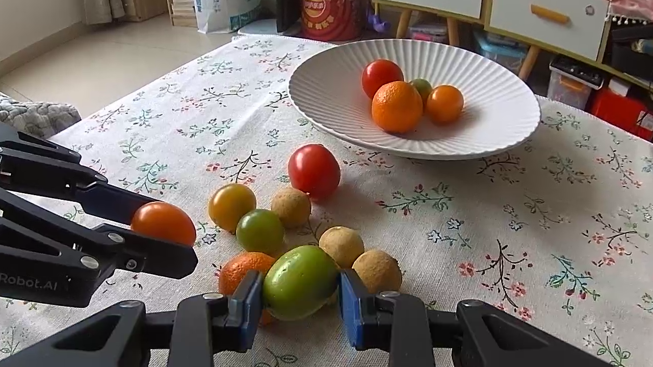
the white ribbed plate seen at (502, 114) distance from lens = 27.0 centimeters.
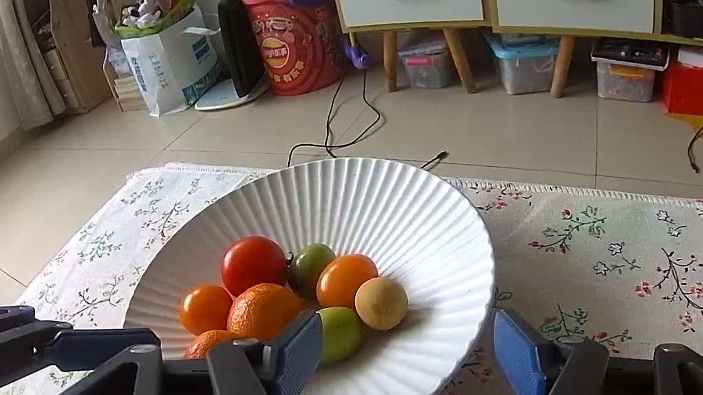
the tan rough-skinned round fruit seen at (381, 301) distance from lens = 21.5 centimeters.
